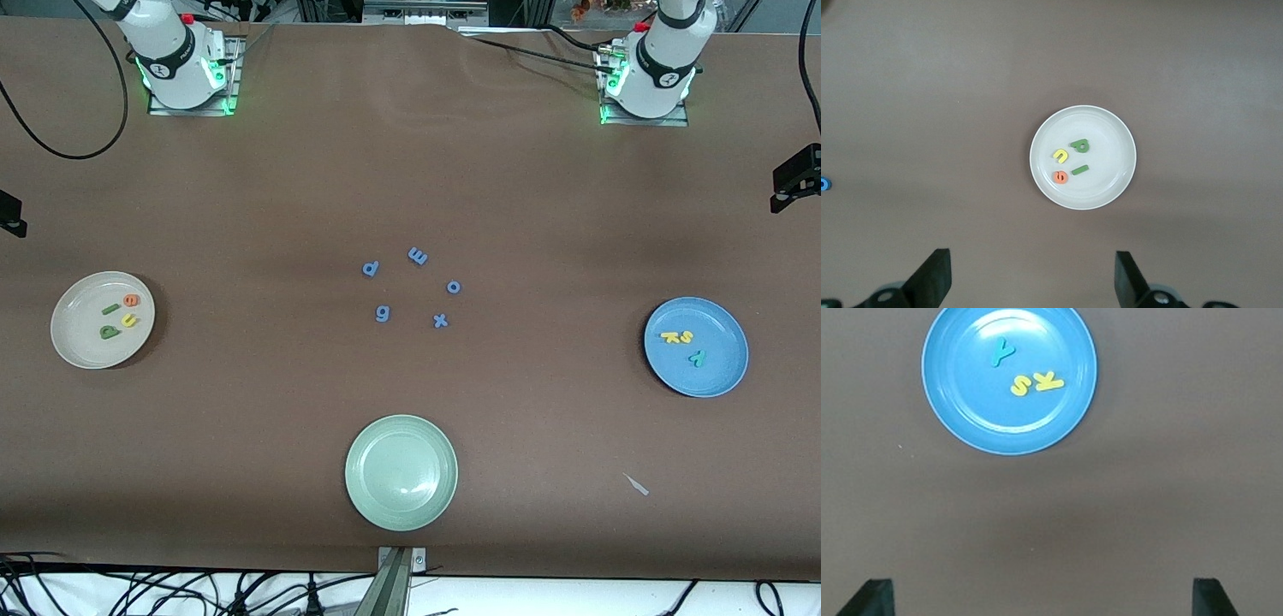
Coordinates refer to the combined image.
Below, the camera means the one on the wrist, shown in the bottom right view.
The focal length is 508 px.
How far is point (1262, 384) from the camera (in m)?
0.600
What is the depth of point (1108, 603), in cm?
62.8
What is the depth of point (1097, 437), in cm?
60.5
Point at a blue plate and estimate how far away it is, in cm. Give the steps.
Position in the image: (960, 414)
Opposite edges: (921, 368), (1097, 368)
Size in pixels = 1097 − 921 = 176 px
Actual size ≈ 19.8 cm
Depth = focal length × actual size ÷ size in pixels = 508 × 19.8 ÷ 176 = 57.1 cm
